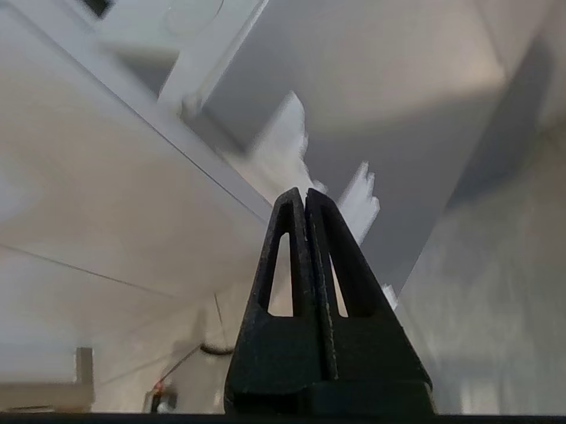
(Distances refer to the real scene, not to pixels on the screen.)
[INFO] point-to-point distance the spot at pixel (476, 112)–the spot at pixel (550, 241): 52 cm.
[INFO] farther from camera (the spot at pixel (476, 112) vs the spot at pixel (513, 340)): The spot at pixel (513, 340).
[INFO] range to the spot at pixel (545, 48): 77 cm.
